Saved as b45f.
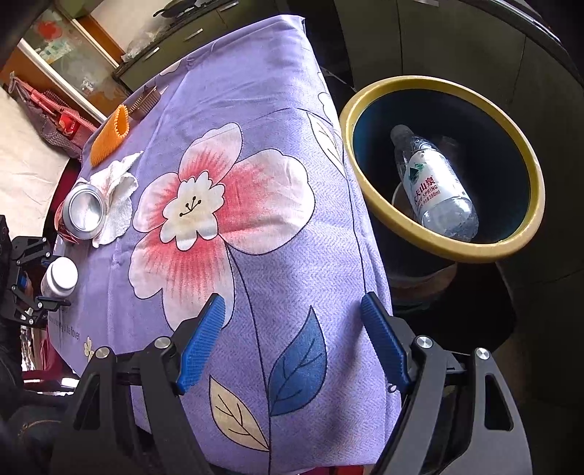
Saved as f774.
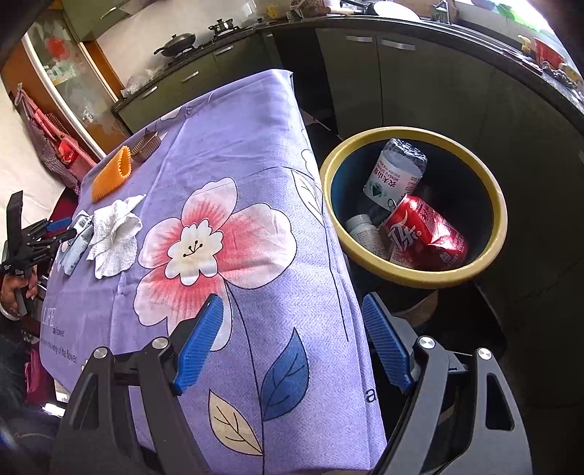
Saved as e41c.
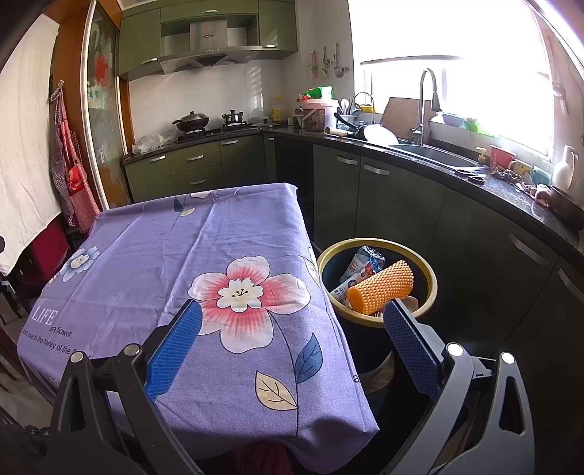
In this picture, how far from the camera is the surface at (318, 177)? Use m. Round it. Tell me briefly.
1.20 meters from the camera.
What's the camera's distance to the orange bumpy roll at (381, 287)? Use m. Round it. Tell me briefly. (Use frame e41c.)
About 0.34 meters from the camera.
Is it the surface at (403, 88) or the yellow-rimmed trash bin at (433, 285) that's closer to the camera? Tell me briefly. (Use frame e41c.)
The yellow-rimmed trash bin at (433, 285), I think.
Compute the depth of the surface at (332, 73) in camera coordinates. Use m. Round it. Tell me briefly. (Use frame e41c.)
Somewhere near 1.51 meters.
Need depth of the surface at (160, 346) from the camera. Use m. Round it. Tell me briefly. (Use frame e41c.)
0.07 meters.
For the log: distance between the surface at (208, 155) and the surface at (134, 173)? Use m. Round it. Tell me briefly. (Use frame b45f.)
Roughly 0.13 meters in a straight line.
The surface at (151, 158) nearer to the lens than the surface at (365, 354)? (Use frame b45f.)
Nope
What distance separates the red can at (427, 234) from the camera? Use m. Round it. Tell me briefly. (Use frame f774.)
Its depth is about 0.22 meters.
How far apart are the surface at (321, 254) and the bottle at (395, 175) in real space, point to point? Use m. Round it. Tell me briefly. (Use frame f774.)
Approximately 0.17 meters.
